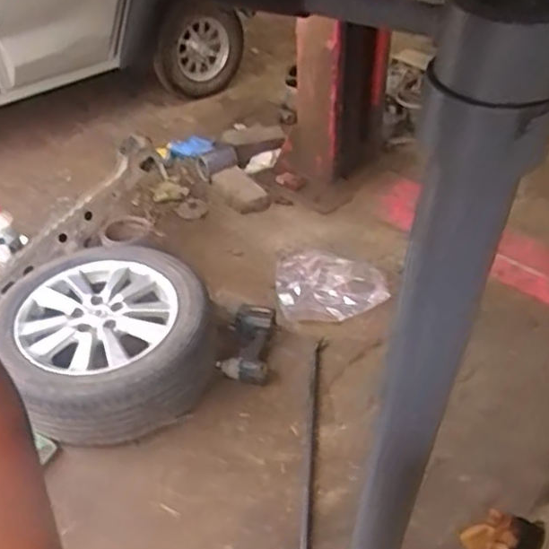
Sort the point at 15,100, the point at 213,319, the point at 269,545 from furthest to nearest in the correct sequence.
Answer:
the point at 15,100 > the point at 213,319 > the point at 269,545

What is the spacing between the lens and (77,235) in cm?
197.1

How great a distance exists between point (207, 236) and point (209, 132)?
0.648m

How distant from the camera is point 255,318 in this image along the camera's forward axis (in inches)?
72.04

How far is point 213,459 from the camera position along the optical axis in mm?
1540

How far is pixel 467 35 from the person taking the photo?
243 millimetres

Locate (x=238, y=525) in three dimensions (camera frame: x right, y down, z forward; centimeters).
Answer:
(-8.2, 56.6, 137.9)

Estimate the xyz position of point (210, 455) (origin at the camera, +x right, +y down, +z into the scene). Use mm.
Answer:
(-162, 454, 1551)

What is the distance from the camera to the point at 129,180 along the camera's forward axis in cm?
208.5

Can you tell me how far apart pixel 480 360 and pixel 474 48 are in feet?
5.305

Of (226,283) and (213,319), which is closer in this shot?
(213,319)

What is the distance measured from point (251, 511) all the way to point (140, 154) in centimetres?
120.1

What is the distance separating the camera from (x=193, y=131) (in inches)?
110.00

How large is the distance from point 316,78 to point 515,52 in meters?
2.004

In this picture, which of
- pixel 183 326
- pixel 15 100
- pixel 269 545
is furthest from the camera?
pixel 15 100

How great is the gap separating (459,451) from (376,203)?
1005mm

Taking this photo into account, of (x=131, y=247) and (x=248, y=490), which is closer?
(x=248, y=490)

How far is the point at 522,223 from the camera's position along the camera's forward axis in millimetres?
2342

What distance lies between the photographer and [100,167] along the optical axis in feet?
8.695

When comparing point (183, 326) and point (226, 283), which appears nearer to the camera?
point (183, 326)

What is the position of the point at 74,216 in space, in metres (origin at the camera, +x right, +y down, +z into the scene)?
(-0.623, -0.177, 1.986)

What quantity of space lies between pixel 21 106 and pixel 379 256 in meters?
1.536

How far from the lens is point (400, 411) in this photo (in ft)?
5.142
